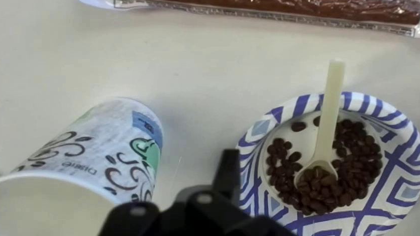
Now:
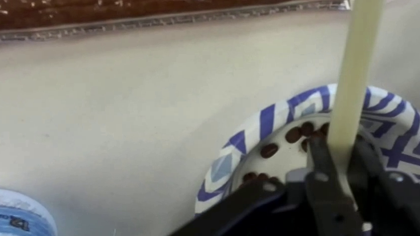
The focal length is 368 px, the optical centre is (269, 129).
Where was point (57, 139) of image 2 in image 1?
[182, 78]
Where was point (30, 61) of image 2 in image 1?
[182, 23]
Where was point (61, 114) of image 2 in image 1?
[190, 63]
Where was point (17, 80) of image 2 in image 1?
[170, 33]
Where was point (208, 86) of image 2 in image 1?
[292, 67]
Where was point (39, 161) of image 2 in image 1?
[167, 90]
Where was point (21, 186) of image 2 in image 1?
[151, 103]
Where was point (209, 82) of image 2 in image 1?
[294, 65]
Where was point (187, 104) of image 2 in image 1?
[274, 77]
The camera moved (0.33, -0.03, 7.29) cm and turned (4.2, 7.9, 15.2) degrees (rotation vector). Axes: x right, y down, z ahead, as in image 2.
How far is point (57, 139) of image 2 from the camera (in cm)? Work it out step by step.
Match in image 1: (182, 78)
Lens distortion: small
Corrected for the turn = (182, 78) rotated by (-4.2, -7.9, -15.2) degrees = (120, 136)
Disparity in x = 120 − 57 = 63 px
Pixels from centre = 120 − 269 = -149 px
Depth = (focal length × move right − pixels from centre × move ahead) / disparity = (368 × 0.33 − (-149) × 7.29) / 63 = (121.44 − (-1086.21)) / 63 = 1207.65 / 63 = 19.2 cm
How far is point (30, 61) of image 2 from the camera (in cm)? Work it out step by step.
Match in image 1: (182, 23)
Lens distortion: small
Corrected for the turn = (182, 23) rotated by (-4.2, -7.9, -15.2) degrees = (106, 81)
Disparity in x = 106 − 30 = 76 px
Pixels from centre = 106 − 269 = -163 px
Depth = (focal length × move right − pixels from centre × move ahead) / disparity = (368 × 0.33 − (-163) × 7.29) / 76 = (121.44 − (-1188.27)) / 76 = 1309.71 / 76 = 17.2 cm
